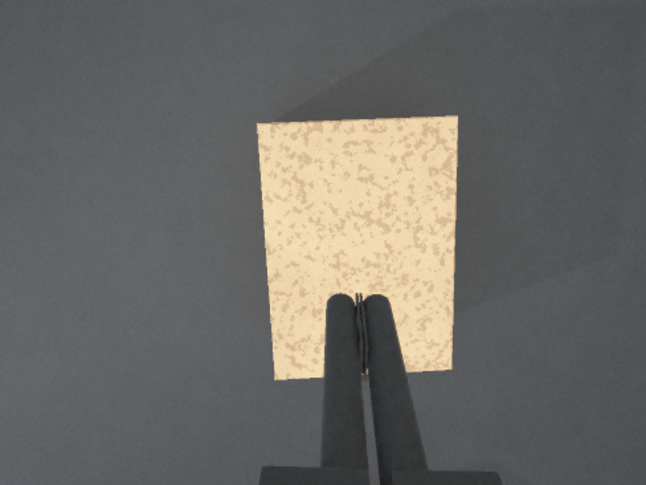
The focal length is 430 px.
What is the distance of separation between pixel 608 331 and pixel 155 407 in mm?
311

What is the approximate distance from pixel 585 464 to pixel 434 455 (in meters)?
0.113

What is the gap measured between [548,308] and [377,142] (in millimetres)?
177

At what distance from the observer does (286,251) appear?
0.702 feet

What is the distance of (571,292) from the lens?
0.939ft

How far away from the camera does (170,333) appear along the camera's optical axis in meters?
0.284

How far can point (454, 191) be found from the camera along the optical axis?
0.686ft

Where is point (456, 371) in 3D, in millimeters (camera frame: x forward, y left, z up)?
(298, -91, -88)

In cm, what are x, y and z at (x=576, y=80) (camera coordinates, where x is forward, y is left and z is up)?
(25.1, -15.2, 9.7)

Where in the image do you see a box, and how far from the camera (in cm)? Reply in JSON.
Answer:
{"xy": [360, 232], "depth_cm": 21.3}

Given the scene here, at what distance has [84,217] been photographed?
26.3 cm

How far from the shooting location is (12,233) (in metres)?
0.264

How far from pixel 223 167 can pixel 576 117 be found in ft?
0.710

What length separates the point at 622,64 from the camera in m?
0.250

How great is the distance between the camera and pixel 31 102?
24.5cm
